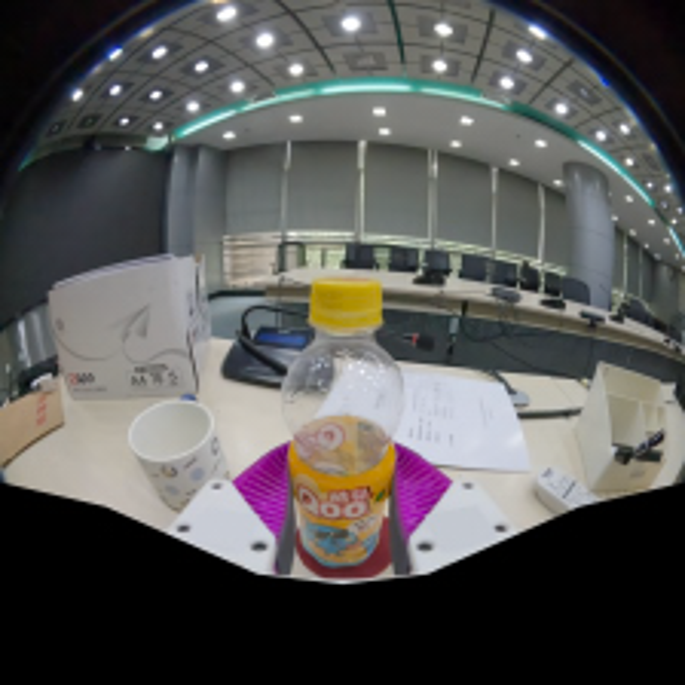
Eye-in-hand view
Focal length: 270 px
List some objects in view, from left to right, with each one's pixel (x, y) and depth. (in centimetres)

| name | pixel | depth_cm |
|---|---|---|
| white paper cup | [178, 451] | 24.5 |
| black office chair | [356, 255] | 445.3 |
| black office chair | [399, 255] | 446.1 |
| black office chair | [435, 261] | 452.7 |
| white printed paper | [448, 420] | 34.0 |
| black office chair | [472, 267] | 428.6 |
| black office chair | [506, 273] | 422.3 |
| black office chair | [530, 279] | 444.6 |
| black office chair | [551, 282] | 449.6 |

